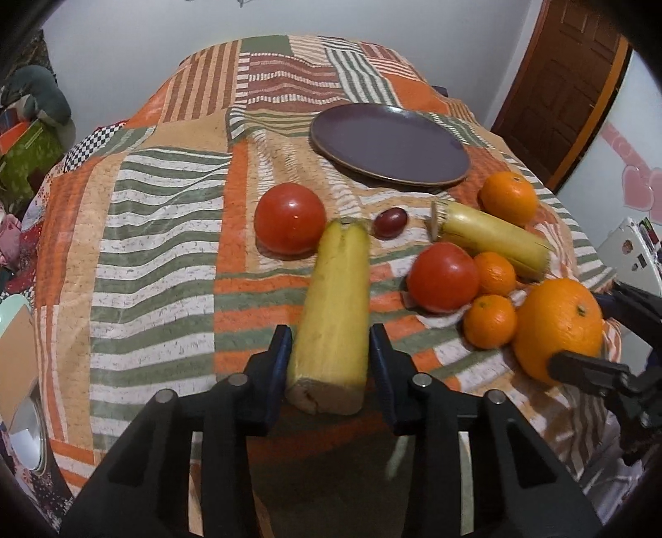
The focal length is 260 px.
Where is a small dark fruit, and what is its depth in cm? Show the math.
Location: (392, 221)
Opposite edges: (384, 211), (396, 236)
Size in pixels = √((396 − 384)² + (236 − 211)²) = 28 px
Actual size ≈ 2.0 cm
Distance = focal length × actual size ÷ size in pixels = 260 × 2.0 ÷ 28 = 18.6 cm
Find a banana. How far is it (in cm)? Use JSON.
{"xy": [327, 371], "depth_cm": 8.8}
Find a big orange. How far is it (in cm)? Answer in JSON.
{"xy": [509, 197], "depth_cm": 19.3}
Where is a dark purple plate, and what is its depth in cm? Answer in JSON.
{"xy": [387, 142], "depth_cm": 26.8}
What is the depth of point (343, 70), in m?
0.40
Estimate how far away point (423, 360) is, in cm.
12.7
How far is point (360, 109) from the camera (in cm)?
30.5
